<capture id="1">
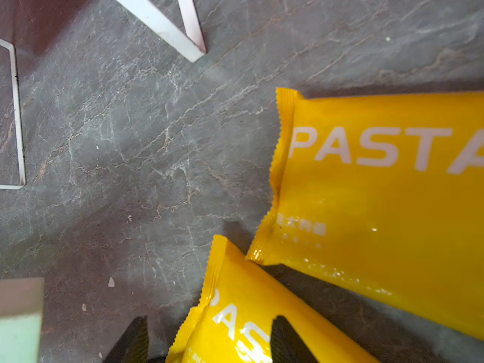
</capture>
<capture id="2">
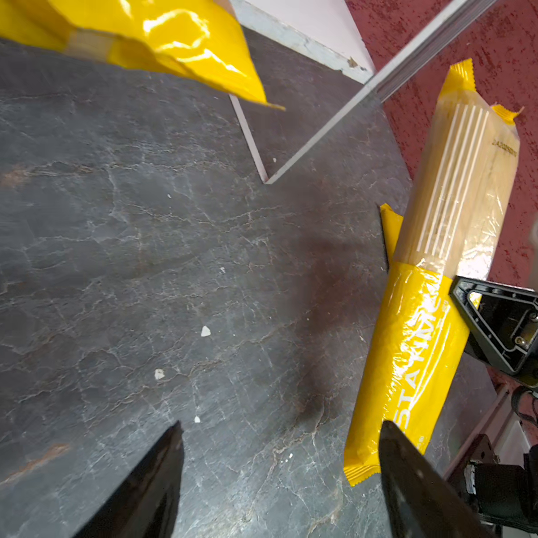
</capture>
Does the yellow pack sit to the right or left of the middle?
right
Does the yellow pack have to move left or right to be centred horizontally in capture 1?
left
